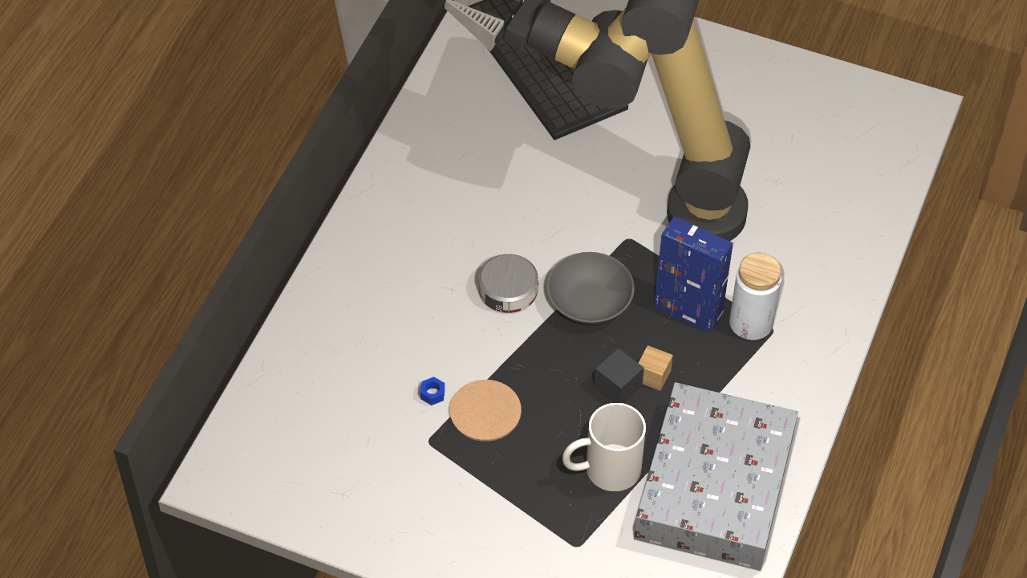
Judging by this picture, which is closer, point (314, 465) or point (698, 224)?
point (314, 465)

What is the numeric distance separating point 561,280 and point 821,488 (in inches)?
41.60

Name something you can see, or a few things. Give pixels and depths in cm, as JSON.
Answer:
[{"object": "cube", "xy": [619, 376], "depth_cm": 286.4}, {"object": "box", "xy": [716, 476], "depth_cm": 275.7}]

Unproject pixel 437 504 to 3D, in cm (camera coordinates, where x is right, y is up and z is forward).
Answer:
(-10.1, -28.8, 279.9)

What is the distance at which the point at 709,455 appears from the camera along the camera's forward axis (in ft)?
9.11

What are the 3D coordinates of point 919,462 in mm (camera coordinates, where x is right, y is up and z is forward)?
(754, -322, 3886)

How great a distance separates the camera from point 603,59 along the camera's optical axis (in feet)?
9.04

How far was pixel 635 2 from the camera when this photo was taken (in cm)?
272.3

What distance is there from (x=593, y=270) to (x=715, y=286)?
0.700 ft

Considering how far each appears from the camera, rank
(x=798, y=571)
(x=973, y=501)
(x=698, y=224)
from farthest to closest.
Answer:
(x=798, y=571), (x=698, y=224), (x=973, y=501)

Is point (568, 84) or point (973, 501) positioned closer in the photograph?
point (973, 501)

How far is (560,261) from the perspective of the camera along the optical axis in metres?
3.00

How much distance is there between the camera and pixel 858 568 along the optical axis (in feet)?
12.32

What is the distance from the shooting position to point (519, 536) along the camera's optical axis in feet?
9.09

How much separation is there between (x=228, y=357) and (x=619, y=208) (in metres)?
0.62

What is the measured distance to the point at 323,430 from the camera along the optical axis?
286.7 centimetres

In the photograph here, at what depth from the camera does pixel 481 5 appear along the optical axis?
3318 millimetres

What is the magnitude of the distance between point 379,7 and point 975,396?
4.409 ft
